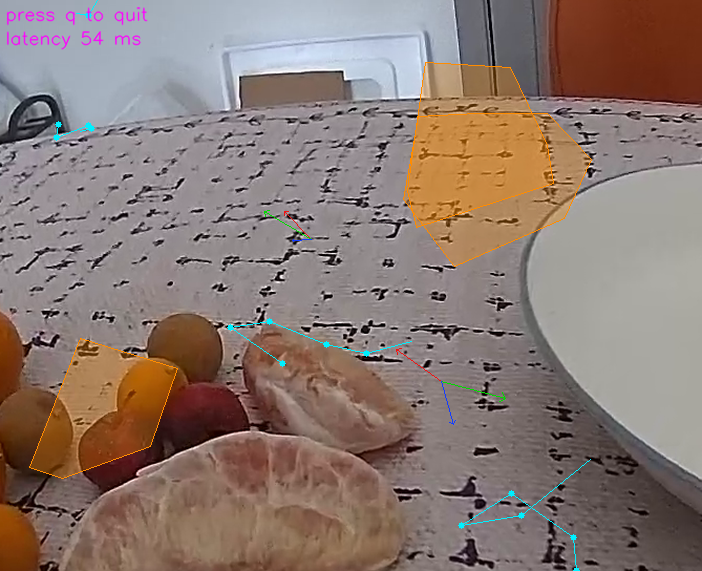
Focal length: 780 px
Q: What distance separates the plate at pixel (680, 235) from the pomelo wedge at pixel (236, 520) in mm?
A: 192
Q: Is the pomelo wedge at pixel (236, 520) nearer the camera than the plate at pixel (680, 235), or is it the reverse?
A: pomelo wedge
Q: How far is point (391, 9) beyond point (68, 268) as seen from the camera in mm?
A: 1301
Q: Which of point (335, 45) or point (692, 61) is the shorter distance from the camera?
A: point (692, 61)
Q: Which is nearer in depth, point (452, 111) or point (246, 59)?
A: point (452, 111)
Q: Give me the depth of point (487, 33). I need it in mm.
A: 1618
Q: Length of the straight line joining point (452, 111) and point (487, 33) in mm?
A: 1236
